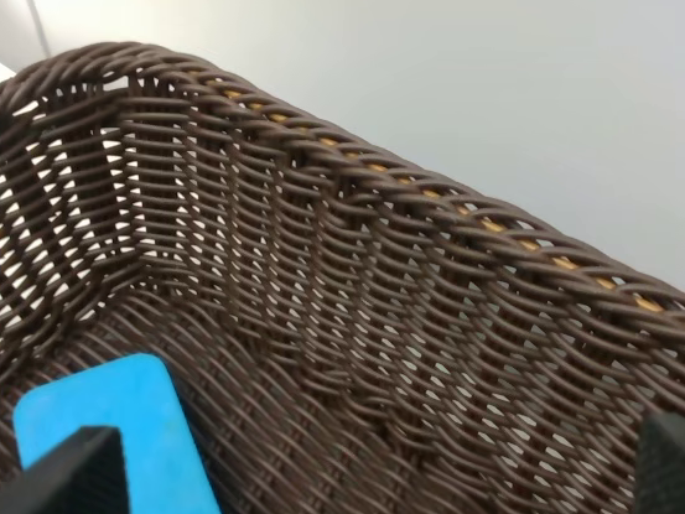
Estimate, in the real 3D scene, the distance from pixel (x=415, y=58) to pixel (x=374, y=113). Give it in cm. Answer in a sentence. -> As the crow flies, pixel (x=415, y=58) to pixel (x=374, y=113) is 4cm.
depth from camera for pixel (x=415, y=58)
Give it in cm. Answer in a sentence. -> The distance between the lens and pixel (x=415, y=58) is 32cm.
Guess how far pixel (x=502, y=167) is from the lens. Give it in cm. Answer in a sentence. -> Seen from the camera, pixel (x=502, y=167) lies at a depth of 32cm.
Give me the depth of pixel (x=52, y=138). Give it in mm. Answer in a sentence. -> Relative to the camera, pixel (x=52, y=138) sits at a depth of 238mm.
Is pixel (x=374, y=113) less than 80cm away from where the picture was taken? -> Yes.
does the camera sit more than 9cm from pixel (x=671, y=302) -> Yes.
